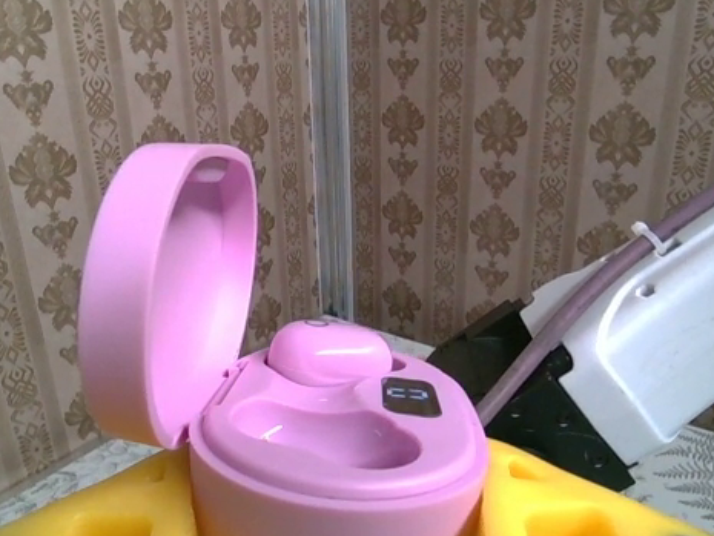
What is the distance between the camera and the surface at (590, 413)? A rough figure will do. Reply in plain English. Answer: It's about 22 centimeters away.
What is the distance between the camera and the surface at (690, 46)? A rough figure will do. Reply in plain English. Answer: It's about 61 centimeters away.
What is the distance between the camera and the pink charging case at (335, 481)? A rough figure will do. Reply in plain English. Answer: It's about 6 centimeters away.
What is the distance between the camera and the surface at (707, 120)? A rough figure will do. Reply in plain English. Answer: It's about 62 centimeters away.
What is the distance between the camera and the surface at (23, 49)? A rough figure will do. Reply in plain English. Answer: It's about 53 centimeters away.
